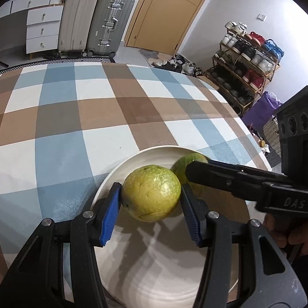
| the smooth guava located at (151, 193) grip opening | 4.8 cm. |
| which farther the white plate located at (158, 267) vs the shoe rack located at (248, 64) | The shoe rack. |
